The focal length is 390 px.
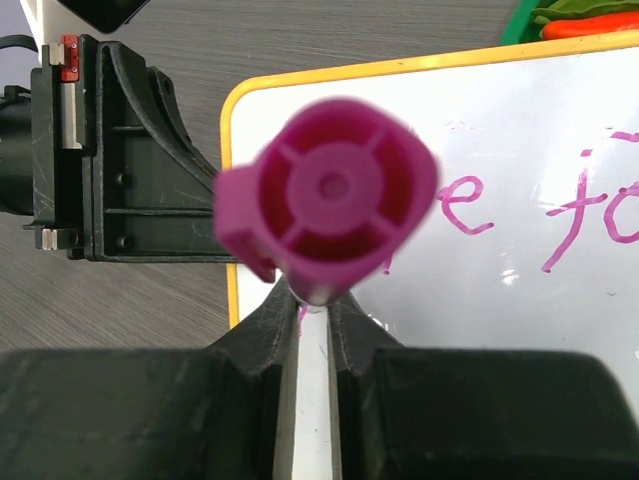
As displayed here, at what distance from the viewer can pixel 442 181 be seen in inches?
6.23

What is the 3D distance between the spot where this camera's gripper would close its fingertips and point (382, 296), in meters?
0.040

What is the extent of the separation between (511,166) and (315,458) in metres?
0.165

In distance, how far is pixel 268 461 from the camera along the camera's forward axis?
0.227 ft

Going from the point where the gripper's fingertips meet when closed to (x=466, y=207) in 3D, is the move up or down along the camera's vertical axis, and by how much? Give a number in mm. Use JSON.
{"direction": "up", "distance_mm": 31}

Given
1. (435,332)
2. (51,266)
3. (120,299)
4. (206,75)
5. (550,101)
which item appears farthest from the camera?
(206,75)

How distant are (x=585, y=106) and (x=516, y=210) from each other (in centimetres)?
4.2

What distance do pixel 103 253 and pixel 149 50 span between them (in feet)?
1.308

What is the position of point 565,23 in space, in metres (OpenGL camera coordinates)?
(0.145, 0.128, -0.229)

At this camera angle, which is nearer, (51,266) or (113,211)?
(113,211)

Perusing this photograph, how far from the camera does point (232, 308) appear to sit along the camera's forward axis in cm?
20.1

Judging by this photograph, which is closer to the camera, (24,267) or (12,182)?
(12,182)

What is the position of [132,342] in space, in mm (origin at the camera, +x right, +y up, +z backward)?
(-147, -80, -303)

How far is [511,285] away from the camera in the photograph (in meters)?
0.155

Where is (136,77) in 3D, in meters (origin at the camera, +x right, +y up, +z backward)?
(-0.086, 0.076, -0.181)

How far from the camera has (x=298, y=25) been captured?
0.412m

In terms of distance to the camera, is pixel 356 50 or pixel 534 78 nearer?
pixel 534 78

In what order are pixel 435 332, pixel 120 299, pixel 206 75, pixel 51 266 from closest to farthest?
pixel 435 332
pixel 120 299
pixel 51 266
pixel 206 75

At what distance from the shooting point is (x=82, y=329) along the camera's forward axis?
32.3 centimetres

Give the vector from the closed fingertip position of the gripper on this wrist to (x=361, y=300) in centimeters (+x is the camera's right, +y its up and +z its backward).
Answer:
(2.1, -1.0, -2.9)

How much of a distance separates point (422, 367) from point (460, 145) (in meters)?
0.137

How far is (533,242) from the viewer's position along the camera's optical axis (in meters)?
0.150

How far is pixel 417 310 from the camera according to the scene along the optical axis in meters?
0.170

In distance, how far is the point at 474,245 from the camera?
0.518 feet

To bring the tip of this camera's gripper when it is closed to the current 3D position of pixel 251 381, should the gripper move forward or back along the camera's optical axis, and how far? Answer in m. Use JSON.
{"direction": "back", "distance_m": 0.106}

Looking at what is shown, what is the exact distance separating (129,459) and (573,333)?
16.5 cm

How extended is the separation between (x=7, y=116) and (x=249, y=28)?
1.042 feet
